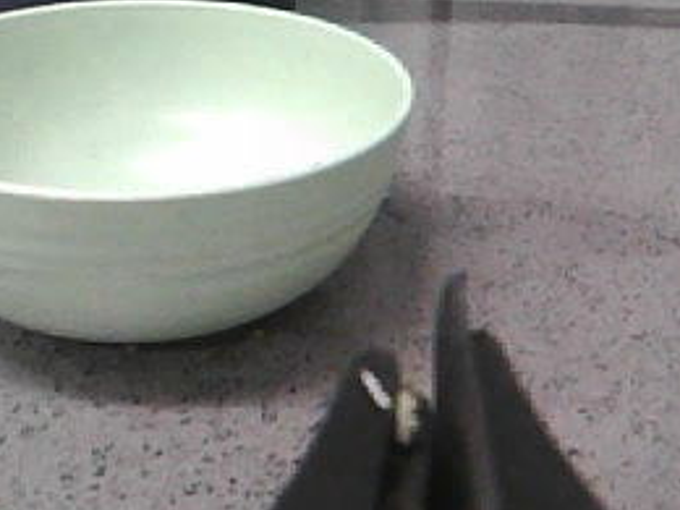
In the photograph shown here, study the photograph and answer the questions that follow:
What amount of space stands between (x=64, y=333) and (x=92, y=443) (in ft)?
0.085

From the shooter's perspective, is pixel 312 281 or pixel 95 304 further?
pixel 312 281

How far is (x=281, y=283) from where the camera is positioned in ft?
0.952

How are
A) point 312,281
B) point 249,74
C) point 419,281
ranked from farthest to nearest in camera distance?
point 249,74 → point 419,281 → point 312,281

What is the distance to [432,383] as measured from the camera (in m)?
0.106

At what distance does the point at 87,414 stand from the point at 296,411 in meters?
0.045

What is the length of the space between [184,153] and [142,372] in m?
0.094

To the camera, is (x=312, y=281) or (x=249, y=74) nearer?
(x=312, y=281)

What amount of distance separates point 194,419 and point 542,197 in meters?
0.146

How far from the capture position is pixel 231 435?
285 millimetres

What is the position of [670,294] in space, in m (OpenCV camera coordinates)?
(0.087, 0.010, 0.338)

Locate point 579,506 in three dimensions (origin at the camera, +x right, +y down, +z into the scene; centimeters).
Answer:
(1.6, 1.6, 8.7)

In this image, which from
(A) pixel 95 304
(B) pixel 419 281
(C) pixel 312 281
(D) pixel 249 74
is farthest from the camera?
(D) pixel 249 74

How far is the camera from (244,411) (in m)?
0.293

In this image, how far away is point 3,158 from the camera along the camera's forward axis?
1.163ft

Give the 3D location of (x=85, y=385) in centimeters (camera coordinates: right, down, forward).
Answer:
(-5.8, 2.9, 30.2)

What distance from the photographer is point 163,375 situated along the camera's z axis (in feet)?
1.001

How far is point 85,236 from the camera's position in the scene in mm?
265

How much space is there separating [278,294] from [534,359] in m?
0.065

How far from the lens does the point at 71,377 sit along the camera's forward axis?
0.305 m

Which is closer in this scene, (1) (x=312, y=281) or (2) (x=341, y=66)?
(1) (x=312, y=281)

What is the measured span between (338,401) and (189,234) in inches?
6.58

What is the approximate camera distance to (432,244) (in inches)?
14.33
